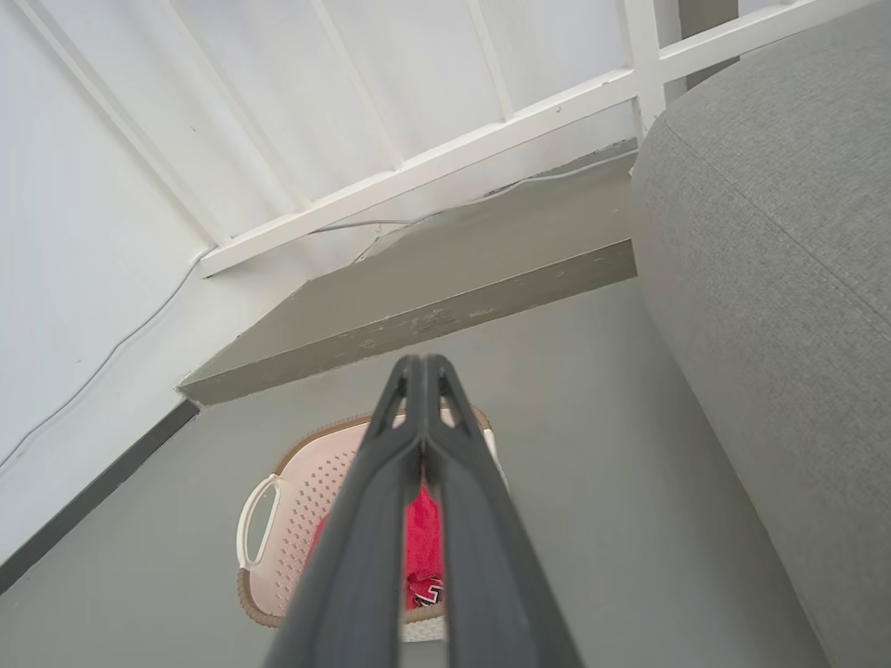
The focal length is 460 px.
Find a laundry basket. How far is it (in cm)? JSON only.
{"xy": [310, 471], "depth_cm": 56.1}
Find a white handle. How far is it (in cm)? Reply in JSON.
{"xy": [273, 479], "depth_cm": 53.5}
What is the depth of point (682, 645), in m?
0.370
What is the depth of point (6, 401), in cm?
76.8
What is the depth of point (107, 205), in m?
0.777
